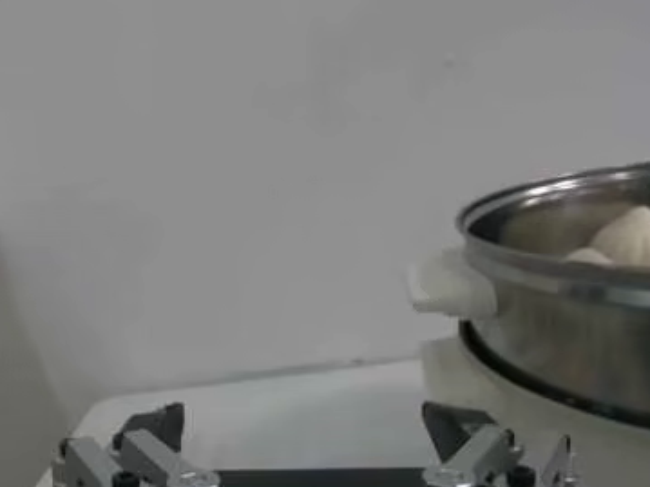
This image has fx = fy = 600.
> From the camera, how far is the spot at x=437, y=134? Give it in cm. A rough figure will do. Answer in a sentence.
Looking through the camera, the spot at x=437, y=134 is about 66 centimetres away.
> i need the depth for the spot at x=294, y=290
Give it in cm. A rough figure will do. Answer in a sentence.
Looking through the camera, the spot at x=294, y=290 is about 69 centimetres away.
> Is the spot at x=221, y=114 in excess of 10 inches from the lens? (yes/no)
Yes
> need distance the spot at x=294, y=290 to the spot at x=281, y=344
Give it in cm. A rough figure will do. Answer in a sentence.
A string stretched from the spot at x=294, y=290 to the spot at x=281, y=344 would measure 7 centimetres.
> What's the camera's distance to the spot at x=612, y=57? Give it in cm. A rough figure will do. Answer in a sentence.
Along the camera's viewing axis, the spot at x=612, y=57 is 64 centimetres out.
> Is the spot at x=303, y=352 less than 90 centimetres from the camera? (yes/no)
Yes
